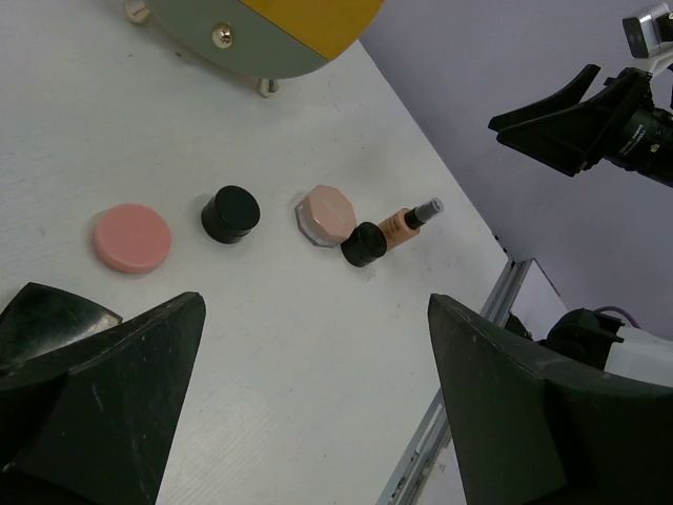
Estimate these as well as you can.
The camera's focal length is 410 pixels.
I want to know how far point (111, 61) is from the pink compact at (131, 238). In centimeters, please. -> 19.2cm
More than 84cm between the camera and point (111, 61)? -> no
Please determine how far apart point (73, 280) and point (535, 394) are. In centimeters, please. -> 31.2cm
Along the camera's viewing axis, how much farther is point (449, 170) than point (73, 280) (centimeters)? -> 44.5cm
